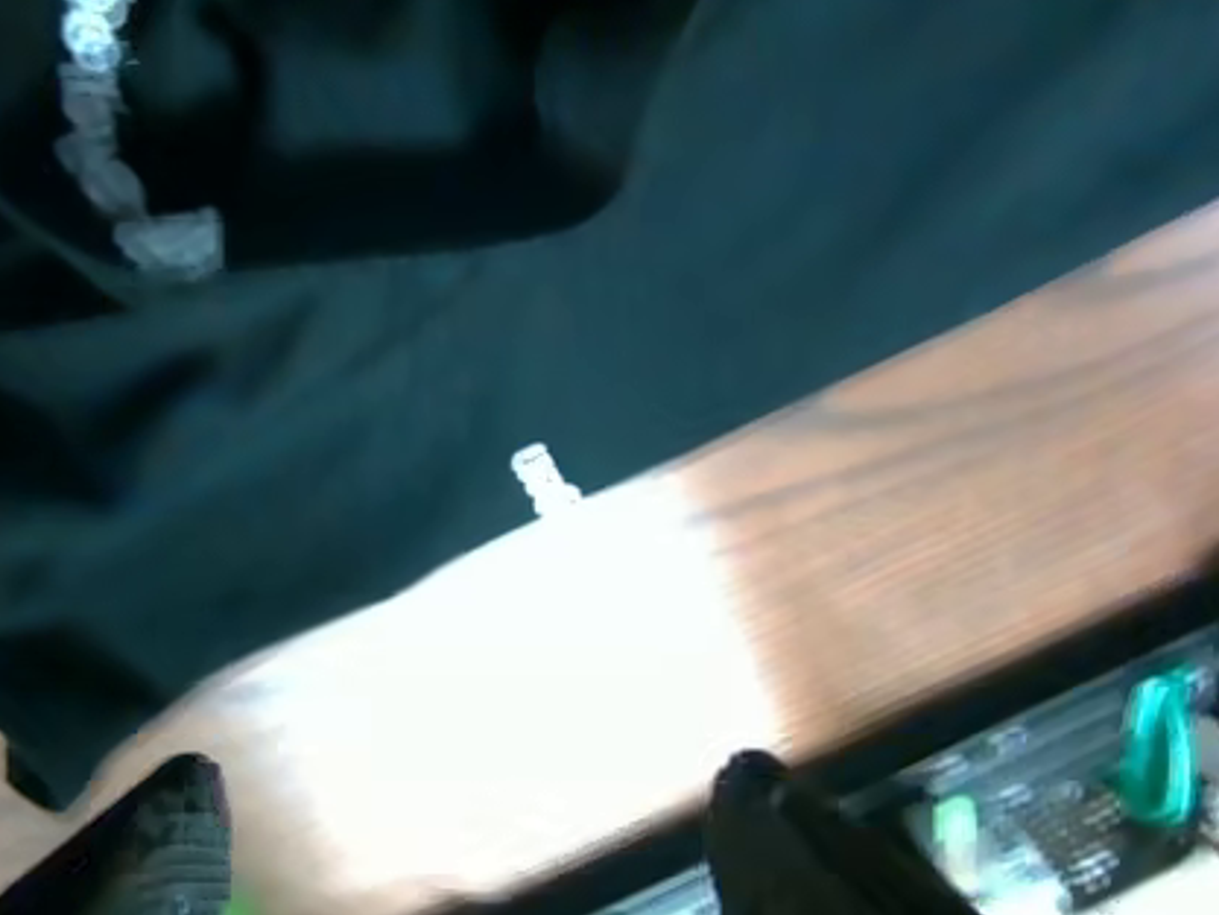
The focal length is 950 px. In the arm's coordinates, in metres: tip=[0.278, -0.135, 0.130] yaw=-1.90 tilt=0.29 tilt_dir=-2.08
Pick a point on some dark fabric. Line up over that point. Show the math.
Dark fabric: at (624, 176)
Where the gripper would land: (298, 341)
Gap right in the picture ≈ 0.066 m
Gap up in the picture ≈ 0.034 m
Picture right, in the arm's axes = (cos(yaw), sin(yaw)) = (cos(-1.90), sin(-1.90)) = (-0.323, -0.946)
Picture up, in the arm's axes = (-sin(yaw), cos(yaw)) = (0.946, -0.323)
Move = gap right * picture right + gap up * picture up = 0.066 * (-0.323, -0.946) + 0.034 * (0.946, -0.323) = (0.011, -0.073) m
Goal = tip + move = (0.278, -0.135) + (0.011, -0.073) = (0.289, -0.208) m
Length of the move = sqrt(0.011^2 + (-0.073)^2) = 0.074 m
Lined up already (within 0.02 m)? 0.074 >= 0.02, so no
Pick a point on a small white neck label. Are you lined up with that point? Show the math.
Small white neck label: at (553, 492)
Where the gripper would land: (298, 341)
Gap right in the picture ≈ 0.064 m
Gap up in the picture ≈ -0.052 m
Picture right, in the arm's axes = (cos(yaw), sin(yaw)) = (cos(-1.90), sin(-1.90)) = (-0.323, -0.946)
Picture up, in the arm's axes = (-sin(yaw), cos(yaw)) = (0.946, -0.323)
Move = gap right * picture right + gap up * picture up = 0.064 * (-0.323, -0.946) + (-0.052) * (0.946, -0.323) = (-0.070, -0.044) m
Goal = tip + move = (0.278, -0.135) + (-0.070, -0.044) = (0.208, -0.179) m
Length of the move = sqrt((-0.070)^2 + (-0.044)^2) = 0.083 m
Lined up (within 0.02 m)? 0.083 >= 0.02, so no
